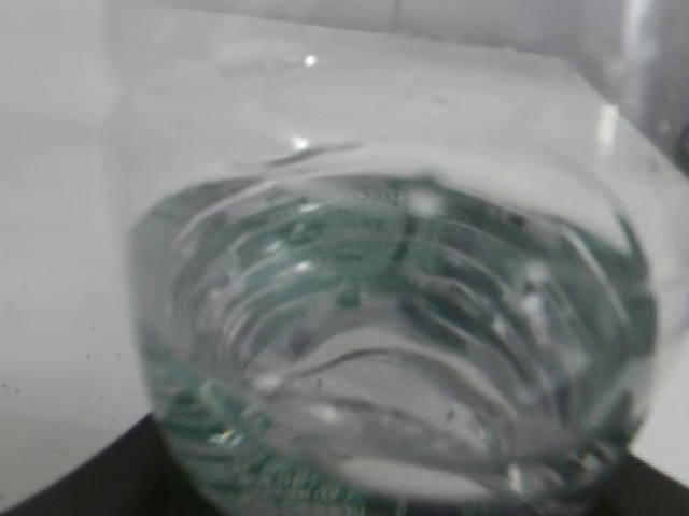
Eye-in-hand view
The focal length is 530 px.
[request] From the camera, how far is point x=70, y=312? Roughly is fine. Reply in plain English.
[reply] From where the picture was taken, point x=70, y=312 is about 180 millimetres away.
[request] What's the range from the camera to point x=20, y=57? Roughly is fine. Reply in plain English.
[reply] The camera is separated from point x=20, y=57 by 380 millimetres.
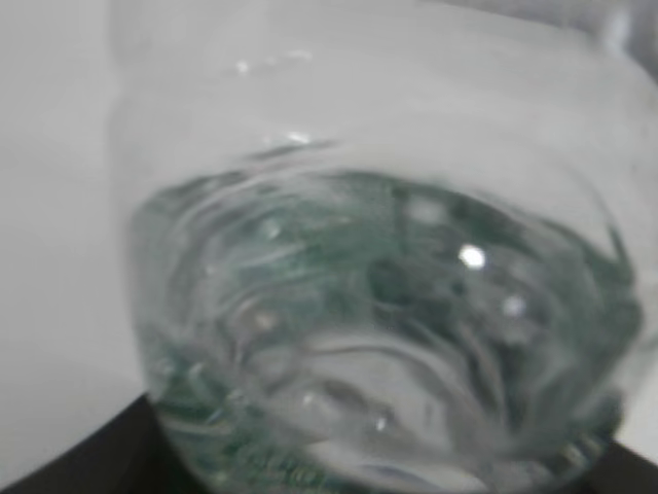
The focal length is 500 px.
[request] From the camera, how far is point x=35, y=377? Roughly is fine. Reply in plain English.
[reply] From where the picture was taken, point x=35, y=377 is about 145 millimetres away.
[request] What's the range from the camera to point x=7, y=238? Roughly is fine. Reply in plain English.
[reply] The camera is separated from point x=7, y=238 by 187 millimetres.
